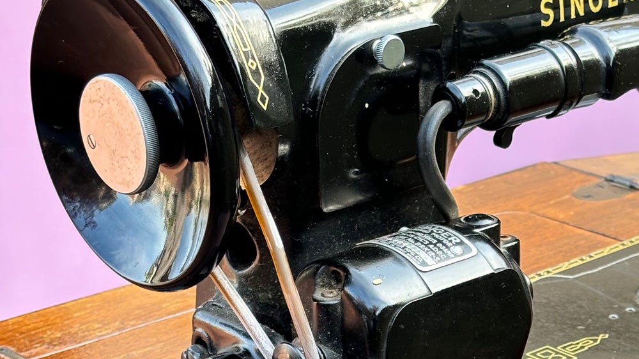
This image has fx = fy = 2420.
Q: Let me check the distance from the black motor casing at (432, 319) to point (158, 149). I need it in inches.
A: approximately 5.2 inches
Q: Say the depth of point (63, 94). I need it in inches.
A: approximately 39.8 inches
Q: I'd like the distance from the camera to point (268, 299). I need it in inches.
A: approximately 40.7 inches
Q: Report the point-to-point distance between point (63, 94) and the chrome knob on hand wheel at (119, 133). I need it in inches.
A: approximately 2.3 inches
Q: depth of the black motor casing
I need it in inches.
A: approximately 39.3 inches
